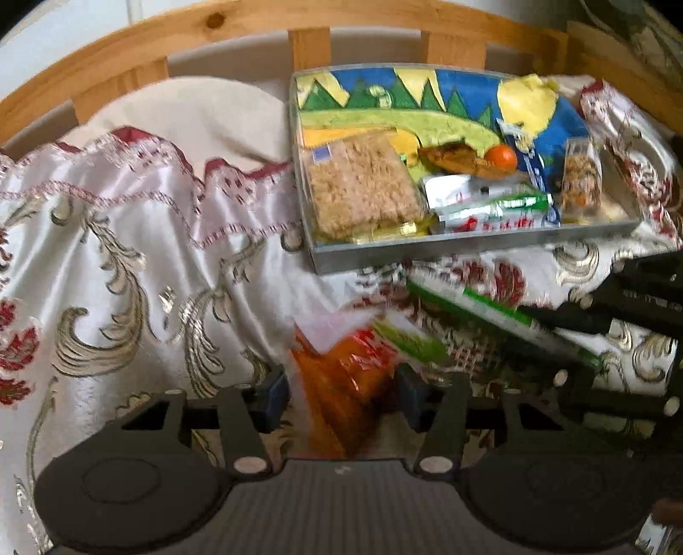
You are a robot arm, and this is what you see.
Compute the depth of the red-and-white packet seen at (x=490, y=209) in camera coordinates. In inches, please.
approximately 7.9 inches
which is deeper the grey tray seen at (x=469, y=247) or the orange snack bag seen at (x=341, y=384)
the grey tray
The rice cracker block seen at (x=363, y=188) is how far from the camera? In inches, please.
approximately 8.7 inches
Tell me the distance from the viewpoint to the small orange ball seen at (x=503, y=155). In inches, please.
approximately 9.4 inches
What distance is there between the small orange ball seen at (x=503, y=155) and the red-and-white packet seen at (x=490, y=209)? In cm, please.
approximately 8.6 centimetres
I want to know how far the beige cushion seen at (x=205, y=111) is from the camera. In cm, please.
approximately 25.4 centimetres
